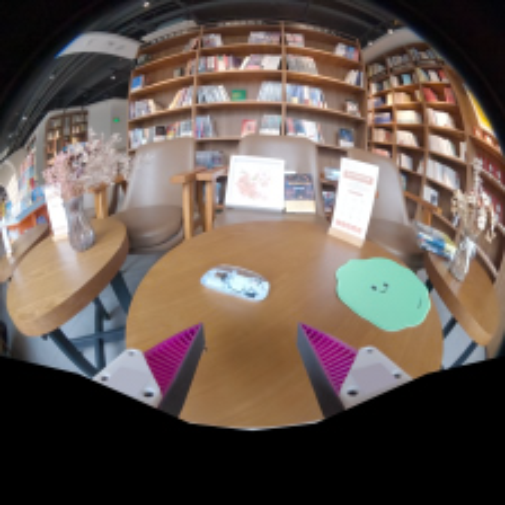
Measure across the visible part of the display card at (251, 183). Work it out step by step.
True size ≈ 28.1 cm
Opposite edges: (228, 183), (282, 183)
Apparent size = 282 − 228 = 54 px
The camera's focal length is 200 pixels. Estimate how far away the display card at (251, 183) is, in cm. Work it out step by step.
Distance from the camera = focal length × true size / apparent size = 200 × 28.1 / 54 = 104.1 cm
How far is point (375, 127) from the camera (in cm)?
261.7
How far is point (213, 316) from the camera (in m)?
0.273
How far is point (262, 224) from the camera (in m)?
0.565
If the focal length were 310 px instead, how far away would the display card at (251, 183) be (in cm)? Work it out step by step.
Distance from the camera = focal length × true size / apparent size = 310 × 28.1 / 54 = 161.3 cm
